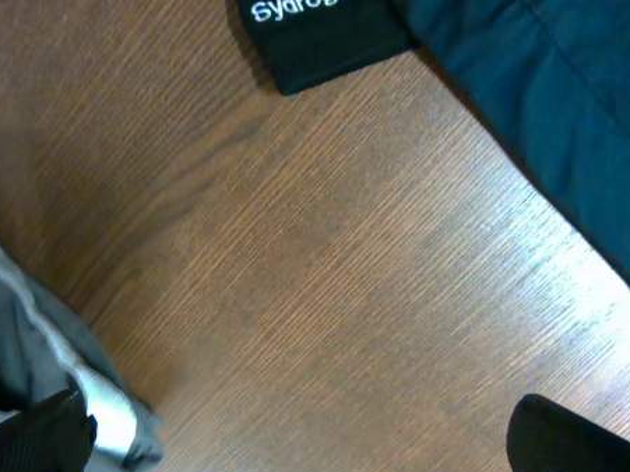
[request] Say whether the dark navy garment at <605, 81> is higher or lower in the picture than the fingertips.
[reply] higher
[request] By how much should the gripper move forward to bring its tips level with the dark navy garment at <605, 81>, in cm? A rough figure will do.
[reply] 16 centimeters
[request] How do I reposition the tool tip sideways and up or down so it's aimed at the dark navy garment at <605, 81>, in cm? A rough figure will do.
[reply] 14 centimeters right, 6 centimeters up
